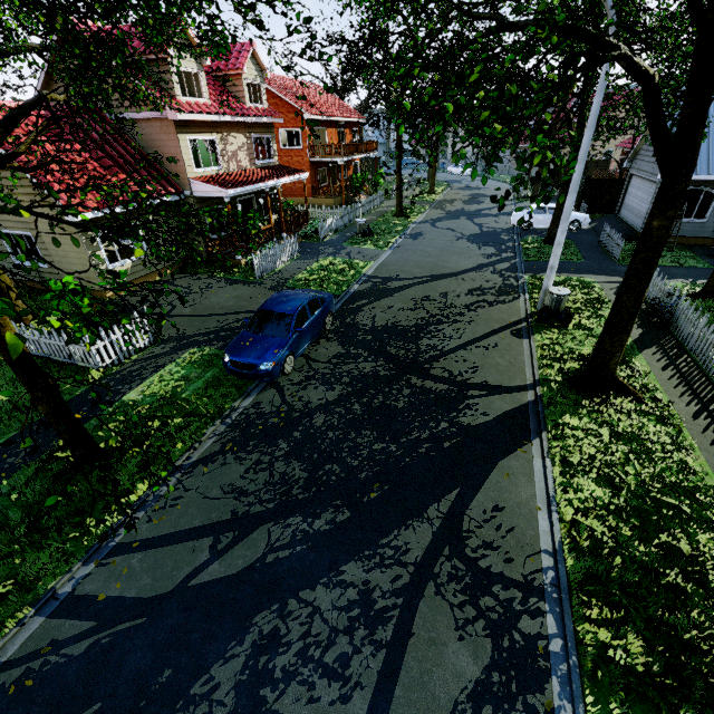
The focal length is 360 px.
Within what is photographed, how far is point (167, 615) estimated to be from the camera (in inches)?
196

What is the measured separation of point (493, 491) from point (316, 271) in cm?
1314

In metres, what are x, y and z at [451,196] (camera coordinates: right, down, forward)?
(9.52, -16.17, 36.06)

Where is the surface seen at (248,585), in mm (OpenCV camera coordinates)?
(-1615, 3388, 5301)

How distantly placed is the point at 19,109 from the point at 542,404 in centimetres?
1139

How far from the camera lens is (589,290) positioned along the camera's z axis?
1428 centimetres

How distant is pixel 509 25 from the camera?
305 inches

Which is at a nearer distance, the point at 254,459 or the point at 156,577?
the point at 156,577

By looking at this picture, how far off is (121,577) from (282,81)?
3618 cm

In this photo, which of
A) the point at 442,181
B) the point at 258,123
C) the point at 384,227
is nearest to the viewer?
the point at 258,123

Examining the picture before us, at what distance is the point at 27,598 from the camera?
5.17 meters

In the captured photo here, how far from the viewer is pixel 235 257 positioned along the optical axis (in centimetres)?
1762

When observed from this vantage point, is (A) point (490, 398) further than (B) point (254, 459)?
Yes

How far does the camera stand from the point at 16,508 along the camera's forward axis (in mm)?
6453

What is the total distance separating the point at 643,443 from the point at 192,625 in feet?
28.6

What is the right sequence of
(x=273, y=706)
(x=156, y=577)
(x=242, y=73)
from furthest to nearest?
(x=242, y=73), (x=156, y=577), (x=273, y=706)

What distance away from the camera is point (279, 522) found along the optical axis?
20.2 feet

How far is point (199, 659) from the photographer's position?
4555 millimetres

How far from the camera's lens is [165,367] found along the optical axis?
10.2 metres

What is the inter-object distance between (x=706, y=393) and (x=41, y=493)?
47.7ft

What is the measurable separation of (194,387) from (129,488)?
10.5 feet

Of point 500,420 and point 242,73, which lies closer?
point 500,420

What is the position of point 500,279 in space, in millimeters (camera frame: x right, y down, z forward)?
(6378, -3450, 15883)
